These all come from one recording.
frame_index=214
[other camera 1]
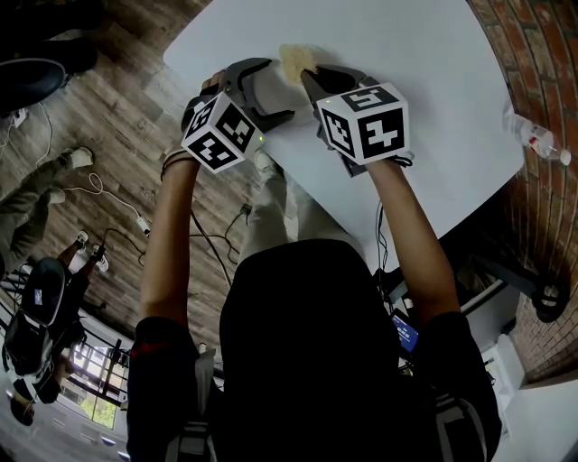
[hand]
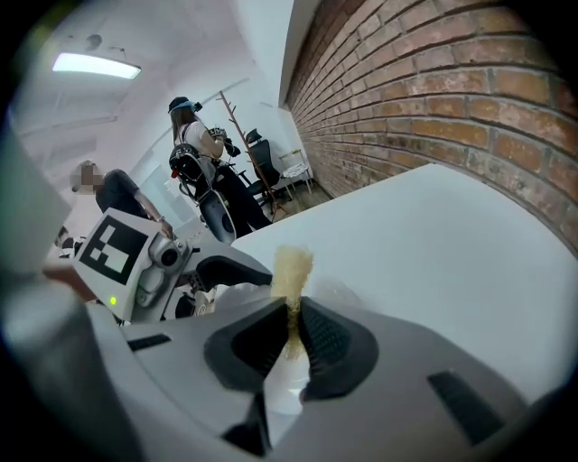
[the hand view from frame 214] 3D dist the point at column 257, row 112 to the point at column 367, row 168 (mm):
2184
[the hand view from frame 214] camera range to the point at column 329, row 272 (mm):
169
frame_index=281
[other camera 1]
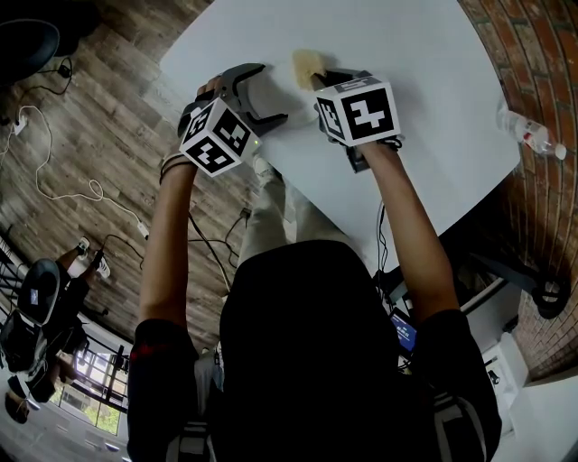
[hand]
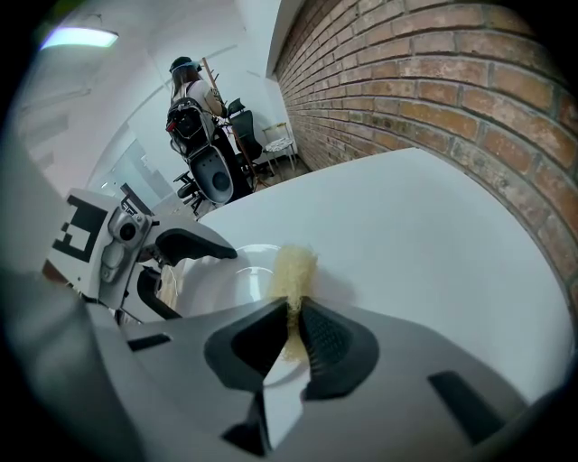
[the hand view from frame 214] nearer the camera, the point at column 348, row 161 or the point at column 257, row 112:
point at column 348, row 161
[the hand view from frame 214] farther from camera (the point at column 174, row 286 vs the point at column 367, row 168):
point at column 367, row 168
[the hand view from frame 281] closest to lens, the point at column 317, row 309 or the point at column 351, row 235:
point at column 317, row 309
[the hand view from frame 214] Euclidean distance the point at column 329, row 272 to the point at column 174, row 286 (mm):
177
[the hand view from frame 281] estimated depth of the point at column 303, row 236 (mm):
180
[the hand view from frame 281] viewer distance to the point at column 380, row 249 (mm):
139
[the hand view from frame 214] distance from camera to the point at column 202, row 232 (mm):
2730
